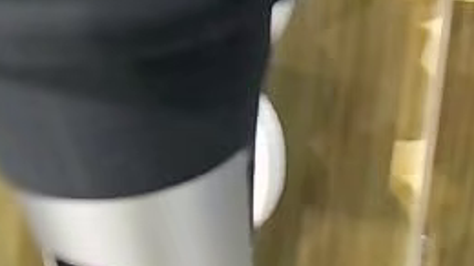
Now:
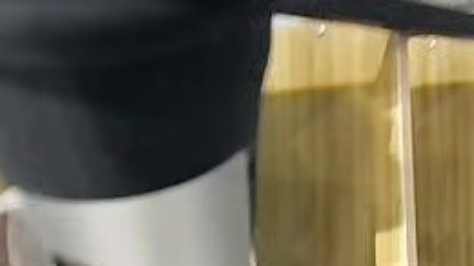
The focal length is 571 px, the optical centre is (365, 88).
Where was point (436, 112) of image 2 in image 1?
[469, 30]
